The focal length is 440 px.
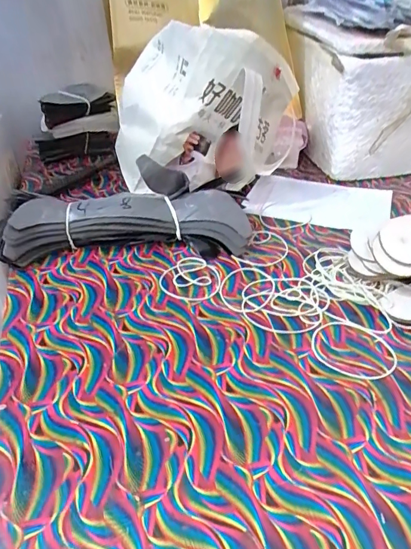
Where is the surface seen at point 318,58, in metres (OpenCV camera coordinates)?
(0.194, -0.371, 0.747)

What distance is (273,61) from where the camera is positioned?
60.7cm

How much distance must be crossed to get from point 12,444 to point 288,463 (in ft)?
0.718

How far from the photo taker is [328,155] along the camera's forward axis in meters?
0.751

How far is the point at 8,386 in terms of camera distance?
39.7 centimetres

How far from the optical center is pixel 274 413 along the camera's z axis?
1.206 ft

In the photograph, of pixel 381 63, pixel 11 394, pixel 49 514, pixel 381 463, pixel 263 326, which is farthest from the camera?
pixel 381 63

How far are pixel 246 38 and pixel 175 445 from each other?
0.516m

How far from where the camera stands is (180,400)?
1.260 ft

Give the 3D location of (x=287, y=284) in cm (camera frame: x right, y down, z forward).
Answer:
(9.7, 1.2, 51.3)

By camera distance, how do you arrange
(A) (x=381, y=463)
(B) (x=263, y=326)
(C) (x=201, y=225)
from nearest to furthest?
(A) (x=381, y=463) → (B) (x=263, y=326) → (C) (x=201, y=225)

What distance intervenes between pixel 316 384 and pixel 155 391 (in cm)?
14.6

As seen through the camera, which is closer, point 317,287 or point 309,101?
point 317,287

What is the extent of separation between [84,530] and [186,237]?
35.9cm

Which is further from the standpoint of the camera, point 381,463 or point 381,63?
point 381,63

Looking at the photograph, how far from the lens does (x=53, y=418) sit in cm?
36.9

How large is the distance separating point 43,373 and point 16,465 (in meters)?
0.090

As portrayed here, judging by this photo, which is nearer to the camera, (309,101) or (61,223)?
(61,223)

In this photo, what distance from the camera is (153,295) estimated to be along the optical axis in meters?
0.496

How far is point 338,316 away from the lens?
469 mm

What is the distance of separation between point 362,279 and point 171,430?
0.291 meters

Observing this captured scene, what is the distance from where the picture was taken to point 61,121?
840mm

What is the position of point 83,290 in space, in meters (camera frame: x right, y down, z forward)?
(-0.141, 0.018, 0.503)
